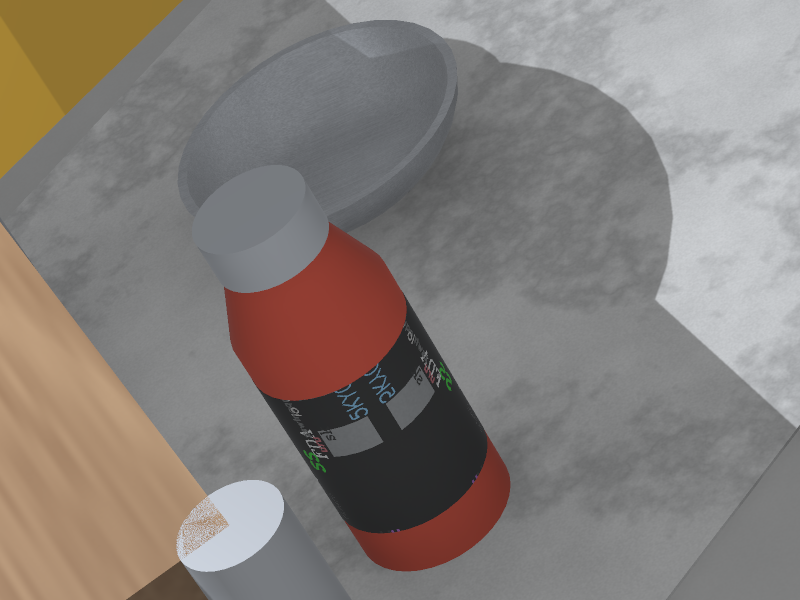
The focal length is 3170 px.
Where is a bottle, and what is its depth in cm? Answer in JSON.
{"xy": [350, 373], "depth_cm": 75.8}
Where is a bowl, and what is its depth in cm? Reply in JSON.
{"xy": [333, 119], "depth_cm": 95.1}
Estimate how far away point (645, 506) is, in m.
0.782
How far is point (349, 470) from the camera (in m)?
0.778
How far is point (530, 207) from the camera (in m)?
0.888
